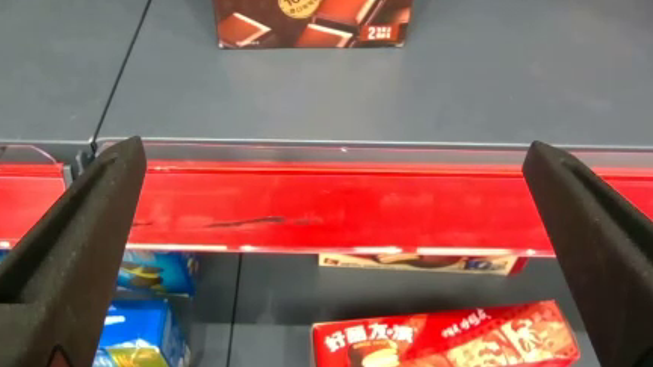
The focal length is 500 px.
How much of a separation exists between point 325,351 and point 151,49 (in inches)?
12.40

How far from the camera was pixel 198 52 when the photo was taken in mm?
309

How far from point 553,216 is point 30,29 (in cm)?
34.5

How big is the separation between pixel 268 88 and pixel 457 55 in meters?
0.12

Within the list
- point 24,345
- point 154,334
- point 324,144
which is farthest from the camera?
point 154,334

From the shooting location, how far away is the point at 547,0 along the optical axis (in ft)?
1.11

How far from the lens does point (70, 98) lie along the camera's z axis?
0.28 metres

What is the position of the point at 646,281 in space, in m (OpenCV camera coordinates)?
(0.053, 0.016, 0.084)

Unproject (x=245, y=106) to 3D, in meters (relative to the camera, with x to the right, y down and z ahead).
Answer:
(-0.047, -0.044, 0.280)

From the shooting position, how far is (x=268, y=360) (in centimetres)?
56.9

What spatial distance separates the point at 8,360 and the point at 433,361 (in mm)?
453

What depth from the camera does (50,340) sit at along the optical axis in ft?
0.24

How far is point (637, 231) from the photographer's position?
0.305 ft

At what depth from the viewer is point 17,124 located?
0.879 feet

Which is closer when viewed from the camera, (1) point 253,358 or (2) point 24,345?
(2) point 24,345

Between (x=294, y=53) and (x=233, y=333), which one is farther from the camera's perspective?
(x=233, y=333)

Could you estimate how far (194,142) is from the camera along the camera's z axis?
259 millimetres

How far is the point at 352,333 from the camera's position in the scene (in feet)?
1.58

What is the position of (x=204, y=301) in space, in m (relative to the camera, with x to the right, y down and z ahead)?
(-0.151, 0.146, 0.607)

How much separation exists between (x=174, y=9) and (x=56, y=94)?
0.10 m

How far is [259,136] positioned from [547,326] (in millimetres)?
375

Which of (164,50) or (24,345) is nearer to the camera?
(24,345)

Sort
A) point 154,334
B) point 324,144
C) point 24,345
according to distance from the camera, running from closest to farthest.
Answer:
point 24,345 < point 324,144 < point 154,334
